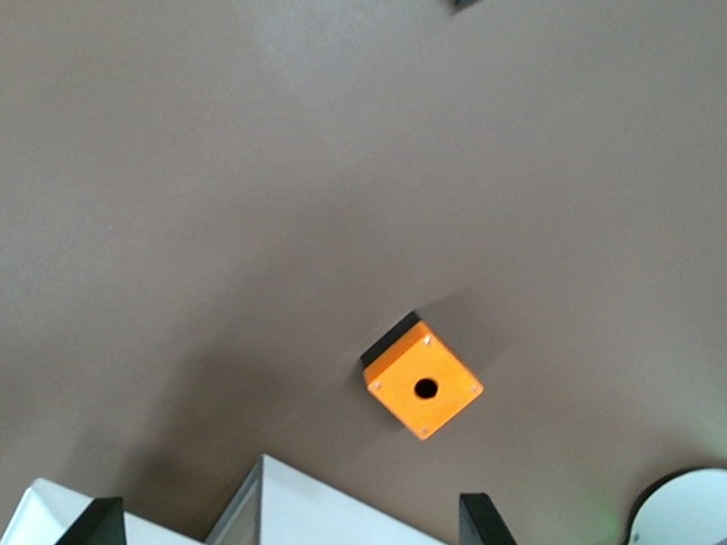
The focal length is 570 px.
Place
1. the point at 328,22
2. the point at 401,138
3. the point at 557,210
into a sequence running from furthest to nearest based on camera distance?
the point at 557,210
the point at 401,138
the point at 328,22

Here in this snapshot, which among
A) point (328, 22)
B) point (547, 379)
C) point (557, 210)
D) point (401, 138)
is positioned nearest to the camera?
point (328, 22)

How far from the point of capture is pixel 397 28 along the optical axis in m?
0.475

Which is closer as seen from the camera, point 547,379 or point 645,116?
point 645,116

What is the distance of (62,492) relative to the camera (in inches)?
15.35

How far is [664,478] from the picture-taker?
634 millimetres

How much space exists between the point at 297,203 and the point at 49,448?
1.144 feet

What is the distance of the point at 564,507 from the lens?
0.630 m

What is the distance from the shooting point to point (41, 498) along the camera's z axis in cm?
38.2

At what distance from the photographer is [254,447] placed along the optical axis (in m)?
0.564

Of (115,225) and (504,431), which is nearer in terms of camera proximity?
(115,225)

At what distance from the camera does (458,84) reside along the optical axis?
1.619 feet

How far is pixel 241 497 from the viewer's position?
0.550 meters

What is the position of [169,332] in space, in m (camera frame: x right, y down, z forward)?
(-0.182, 0.057, 0.521)

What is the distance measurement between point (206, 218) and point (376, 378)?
0.205 m

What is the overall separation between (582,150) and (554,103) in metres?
0.050

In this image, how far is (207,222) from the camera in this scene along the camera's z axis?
0.499m

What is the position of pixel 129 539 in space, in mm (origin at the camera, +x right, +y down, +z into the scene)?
(-164, 188, 379)

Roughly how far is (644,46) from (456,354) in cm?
31.5

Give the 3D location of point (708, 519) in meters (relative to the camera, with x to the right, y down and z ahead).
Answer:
(0.348, 0.250, 0.580)

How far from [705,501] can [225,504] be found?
0.501 metres

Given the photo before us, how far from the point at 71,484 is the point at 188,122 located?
0.382 meters

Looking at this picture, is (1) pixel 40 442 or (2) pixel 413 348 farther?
(1) pixel 40 442
